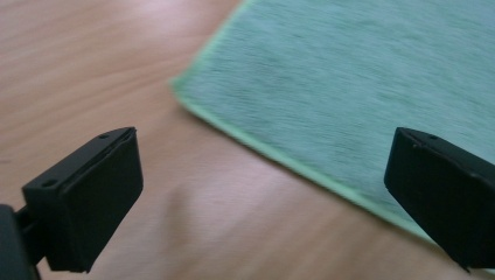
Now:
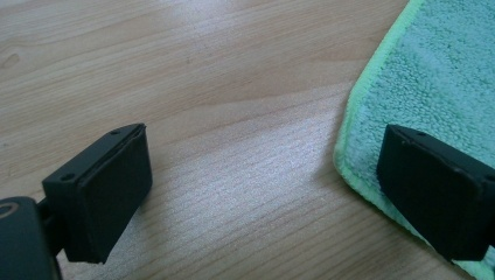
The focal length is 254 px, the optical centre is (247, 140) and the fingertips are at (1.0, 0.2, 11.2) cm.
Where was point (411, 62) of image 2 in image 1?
[246, 28]
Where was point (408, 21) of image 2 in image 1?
[251, 2]
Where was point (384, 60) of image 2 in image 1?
[228, 29]
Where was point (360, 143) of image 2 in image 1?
[201, 84]
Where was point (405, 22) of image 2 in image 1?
[249, 3]
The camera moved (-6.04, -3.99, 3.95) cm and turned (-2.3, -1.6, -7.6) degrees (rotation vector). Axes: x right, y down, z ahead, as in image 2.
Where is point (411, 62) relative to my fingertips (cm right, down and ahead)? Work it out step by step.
In image 1: (246, 28)
Lens distortion: small
With the camera's turn undone = (246, 28) rotated by (2.3, 1.6, 7.6) degrees = (269, 17)
Parallax in x = 269 − 411 = -142 px
Pixels from centre = 269 − 247 = 22 px
Depth = (focal length × move right − pixels from centre × move ahead) / parallax = (254 × (-6.04) − 22 × 3.95) / (-142) = (-1534.16 − 86.9) / (-142) = -1621.06 / (-142) = 11.4 cm
Right of the camera = (x − centre x) × depth / focal length = (411 − 247) × 11.4 / 254 = 7.4 cm
Down from the camera = (y − centre y) × depth / focal length = (62 − 140) × 11.4 / 254 = -3.5 cm
Offset = (right, down, depth) − fingertips = (7.4, -3.5, 11.4) − (1.0, 0.2, 11.2) = (6.4, -3.7, 0.2) cm
Between the fingers? no
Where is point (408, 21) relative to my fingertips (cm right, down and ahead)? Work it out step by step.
In image 1: (251, 2)
Lens distortion: small
With the camera's turn undone = (251, 2) rotated by (2.3, 1.6, 7.6) degrees = (278, -9)
Parallax in x = 278 − 408 = -130 px
Pixels from centre = 278 − 247 = 31 px
Depth = (focal length × move right − pixels from centre × move ahead) / parallax = (254 × (-6.04) − 31 × 3.95) / (-130) = (-1534.16 − 122.45) / (-130) = -1656.61 / (-130) = 12.7 cm
Right of the camera = (x − centre x) × depth / focal length = (408 − 247) × 12.7 / 254 = 8.0 cm
Down from the camera = (y − centre y) × depth / focal length = (21 − 140) × 12.7 / 254 = -6.0 cm
Offset = (right, down, depth) − fingertips = (8.0, -6.0, 12.7) − (1.0, 0.2, 11.2) = (7.0, -6.2, 1.5) cm
Between the fingers? no
